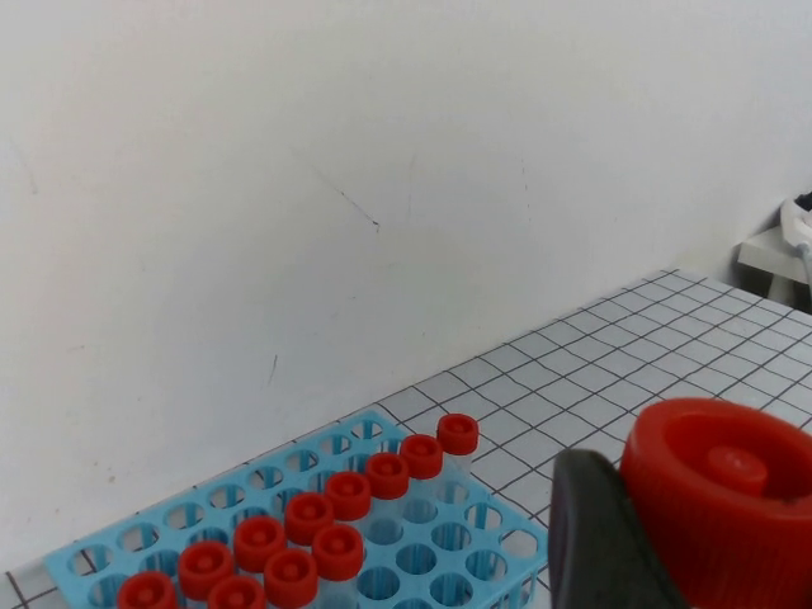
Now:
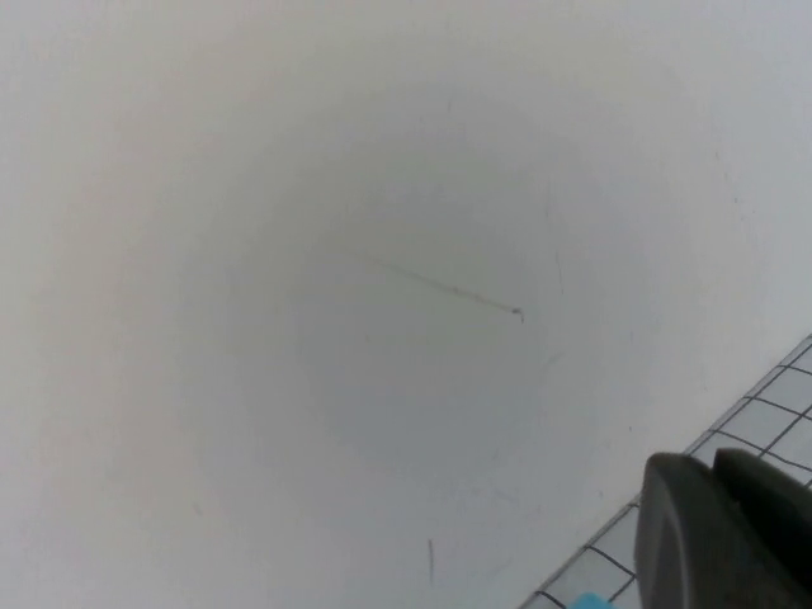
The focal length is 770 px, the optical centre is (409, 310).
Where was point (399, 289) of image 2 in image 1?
[307, 172]
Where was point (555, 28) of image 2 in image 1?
[444, 33]
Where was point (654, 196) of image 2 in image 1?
[480, 166]
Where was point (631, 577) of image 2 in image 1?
[407, 420]
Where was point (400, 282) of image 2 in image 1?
[309, 168]
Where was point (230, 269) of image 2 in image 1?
[209, 121]
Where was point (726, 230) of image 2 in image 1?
[521, 206]
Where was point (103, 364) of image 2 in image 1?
[116, 156]
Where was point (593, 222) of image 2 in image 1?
[438, 170]
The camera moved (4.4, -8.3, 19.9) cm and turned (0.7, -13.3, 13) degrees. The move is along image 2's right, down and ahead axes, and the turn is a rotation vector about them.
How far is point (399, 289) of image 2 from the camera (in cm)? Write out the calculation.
Match in image 1: (307, 172)
Lens distortion: small
With the camera's turn undone = (307, 172) rotated by (-0.7, 13.3, -13) degrees = (458, 189)
Parallax in y = 189 − 289 = -100 px
Pixels from centre = 189 − 310 = -121 px
Depth = (focal length × move down − pixels from centre × move ahead) / parallax = (770 × (-8.3) − (-121) × 19.9) / (-100) = (-6391 − (-2407.9)) / (-100) = -3983.1 / (-100) = 39.8 cm
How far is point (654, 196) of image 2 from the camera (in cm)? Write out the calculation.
Match in image 1: (480, 166)
Lens distortion: small
With the camera's turn undone = (480, 166) rotated by (-0.7, 13.3, -13) degrees = (630, 136)
Parallax in y = 136 − 196 = -60 px
Pixels from centre = 136 − 310 = -174 px
Depth = (focal length × move down − pixels from centre × move ahead) / parallax = (770 × (-8.3) − (-174) × 19.9) / (-60) = (-6391 − (-3462.6)) / (-60) = -2928.4 / (-60) = 48.8 cm
